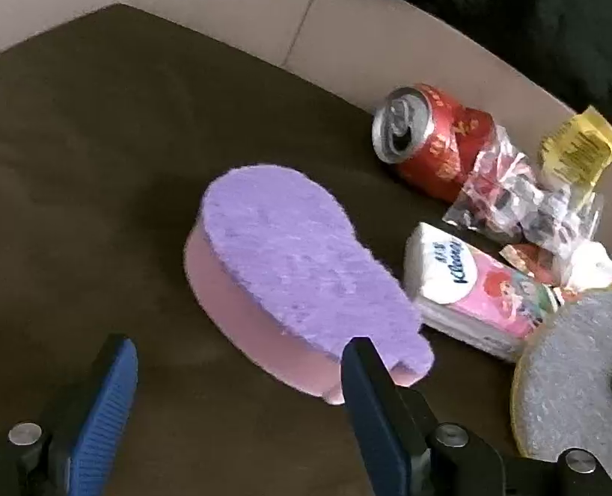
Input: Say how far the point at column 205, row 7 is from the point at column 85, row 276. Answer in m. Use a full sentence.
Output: In the real scene, the point at column 205, row 7 and the point at column 85, row 276 are separated by 0.275 meters, point to point.
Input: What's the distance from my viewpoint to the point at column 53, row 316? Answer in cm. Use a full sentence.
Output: The distance between the lens and the point at column 53, row 316 is 14.1 centimeters.
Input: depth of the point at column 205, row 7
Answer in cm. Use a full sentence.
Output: The distance between the lens and the point at column 205, row 7 is 33.5 centimeters.
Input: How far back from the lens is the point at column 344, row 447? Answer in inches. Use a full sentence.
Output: The depth of the point at column 344, row 447 is 6.2 inches.
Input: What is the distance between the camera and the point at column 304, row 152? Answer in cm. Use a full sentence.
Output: The depth of the point at column 304, row 152 is 27.4 centimeters.
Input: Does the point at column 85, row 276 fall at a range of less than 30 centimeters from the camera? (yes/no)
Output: yes
